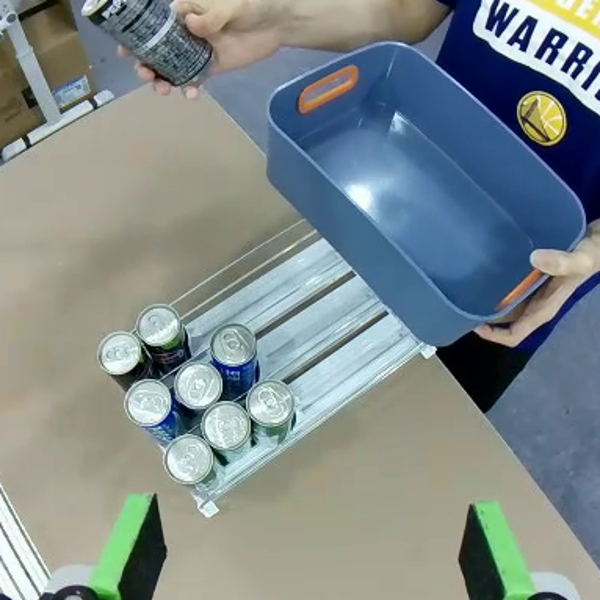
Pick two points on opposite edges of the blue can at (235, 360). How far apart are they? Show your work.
Real size ≈ 4.6 cm
Endpoints: (213, 363), (255, 359)
Apparent size = √((255 - 213)² + (363 - 359)²) = 42 px
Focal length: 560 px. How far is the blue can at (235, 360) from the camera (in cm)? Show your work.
Depth = focal length · real size / apparent size = 560 · 4.6 / 42 = 61.3 cm
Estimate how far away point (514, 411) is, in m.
1.69
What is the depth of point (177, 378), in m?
0.60
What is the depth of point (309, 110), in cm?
52.6
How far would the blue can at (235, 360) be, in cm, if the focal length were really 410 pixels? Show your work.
Depth = focal length · real size / apparent size = 410 · 4.6 / 42 = 44.9 cm
